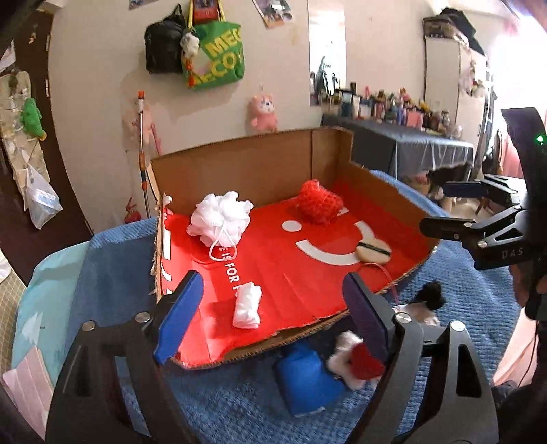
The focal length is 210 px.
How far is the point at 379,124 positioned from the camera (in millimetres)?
1098

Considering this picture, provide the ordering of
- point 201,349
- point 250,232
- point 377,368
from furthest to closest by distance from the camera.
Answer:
point 250,232 → point 201,349 → point 377,368

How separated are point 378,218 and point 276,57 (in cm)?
118.6

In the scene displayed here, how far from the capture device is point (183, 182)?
314mm

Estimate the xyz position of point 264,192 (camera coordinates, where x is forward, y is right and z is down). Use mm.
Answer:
(386, -13, -47)

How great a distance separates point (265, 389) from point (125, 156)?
4.476 feet

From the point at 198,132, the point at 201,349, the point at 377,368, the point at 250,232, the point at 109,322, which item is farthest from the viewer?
the point at 198,132

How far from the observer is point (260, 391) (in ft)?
0.492

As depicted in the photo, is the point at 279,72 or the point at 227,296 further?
the point at 279,72

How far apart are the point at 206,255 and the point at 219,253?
0.020 meters

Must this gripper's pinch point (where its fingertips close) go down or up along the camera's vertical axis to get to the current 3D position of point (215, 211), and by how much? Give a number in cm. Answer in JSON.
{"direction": "up", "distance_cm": 4.5}

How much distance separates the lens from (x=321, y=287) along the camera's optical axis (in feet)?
0.809

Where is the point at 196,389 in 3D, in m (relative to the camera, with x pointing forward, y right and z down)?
(0.145, -0.073, 0.167)

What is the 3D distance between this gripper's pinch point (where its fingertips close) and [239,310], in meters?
0.103

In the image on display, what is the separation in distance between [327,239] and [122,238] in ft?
1.232

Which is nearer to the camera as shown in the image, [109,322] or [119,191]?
[109,322]

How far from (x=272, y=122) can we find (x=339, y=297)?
3.767ft

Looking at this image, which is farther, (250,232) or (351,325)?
(250,232)

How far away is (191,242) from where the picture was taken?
11.57 inches

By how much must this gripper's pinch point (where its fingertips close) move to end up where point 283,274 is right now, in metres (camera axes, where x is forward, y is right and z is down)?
(0.136, 0.016, 0.038)

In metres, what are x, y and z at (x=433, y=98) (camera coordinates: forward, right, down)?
(1.312, 1.538, -1.138)

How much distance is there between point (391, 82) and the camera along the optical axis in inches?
50.35

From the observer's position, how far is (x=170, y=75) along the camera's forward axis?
2.868 ft

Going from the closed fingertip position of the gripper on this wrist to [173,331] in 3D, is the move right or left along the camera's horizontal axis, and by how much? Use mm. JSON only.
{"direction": "left", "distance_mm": 42}

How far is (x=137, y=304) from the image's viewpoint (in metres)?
0.223

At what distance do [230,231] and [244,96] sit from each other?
1090 millimetres

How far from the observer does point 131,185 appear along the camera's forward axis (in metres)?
1.145
